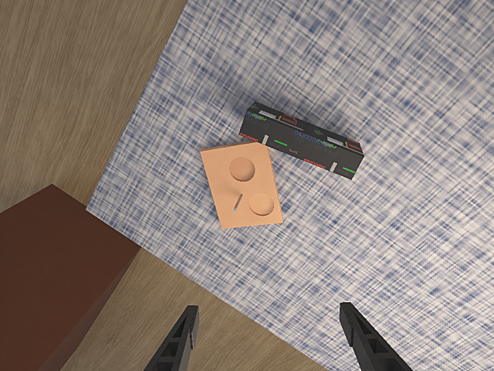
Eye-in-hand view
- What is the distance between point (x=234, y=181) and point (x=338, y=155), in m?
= 0.165
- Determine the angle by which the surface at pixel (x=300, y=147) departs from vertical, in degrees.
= 90
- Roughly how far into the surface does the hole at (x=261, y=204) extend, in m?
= 0.004
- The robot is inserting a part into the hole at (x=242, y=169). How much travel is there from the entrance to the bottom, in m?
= 0.006
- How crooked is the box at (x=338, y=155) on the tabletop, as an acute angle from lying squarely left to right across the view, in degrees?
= 19
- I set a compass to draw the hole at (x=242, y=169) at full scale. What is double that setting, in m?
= 0.039
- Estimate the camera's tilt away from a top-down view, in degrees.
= 26
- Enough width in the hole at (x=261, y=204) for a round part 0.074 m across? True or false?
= False
